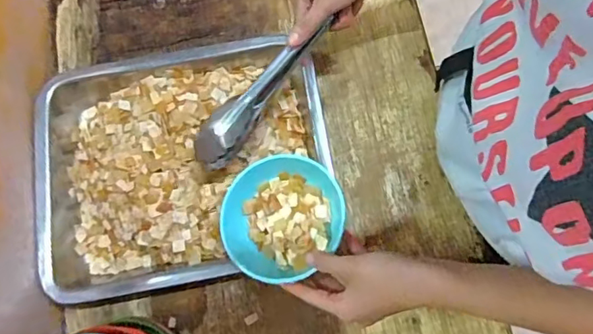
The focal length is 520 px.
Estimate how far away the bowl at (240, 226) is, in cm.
48.2
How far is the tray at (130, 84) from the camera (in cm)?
54.7
